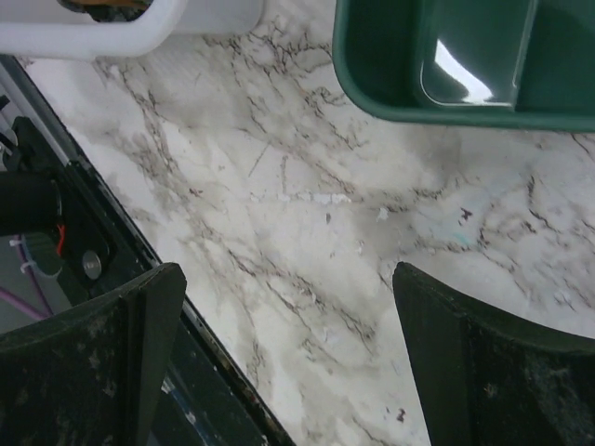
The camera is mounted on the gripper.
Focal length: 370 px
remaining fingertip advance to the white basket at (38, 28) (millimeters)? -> 120 mm
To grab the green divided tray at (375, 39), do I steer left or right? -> Right
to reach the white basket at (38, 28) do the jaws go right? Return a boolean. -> False
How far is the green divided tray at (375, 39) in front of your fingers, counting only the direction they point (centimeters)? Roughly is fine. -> 8 cm
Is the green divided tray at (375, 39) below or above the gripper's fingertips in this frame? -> Above
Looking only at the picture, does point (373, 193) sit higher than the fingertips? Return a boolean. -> True
